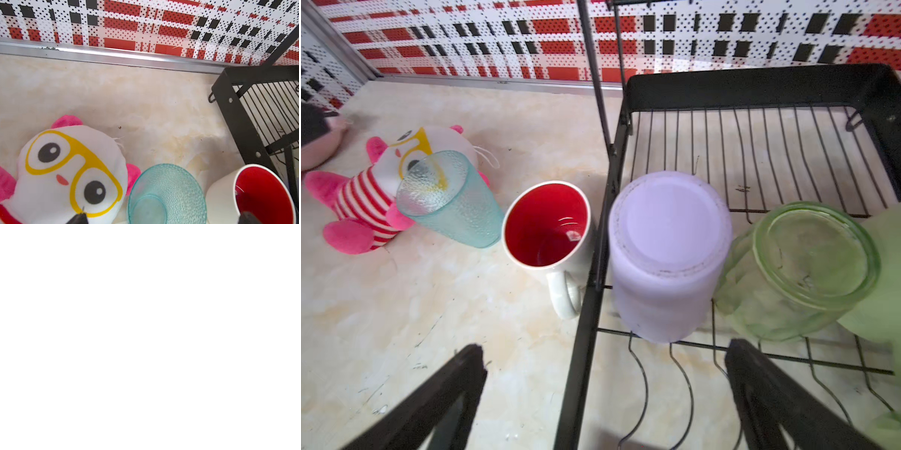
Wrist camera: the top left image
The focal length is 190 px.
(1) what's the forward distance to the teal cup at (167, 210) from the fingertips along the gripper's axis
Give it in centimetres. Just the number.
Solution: 11.5
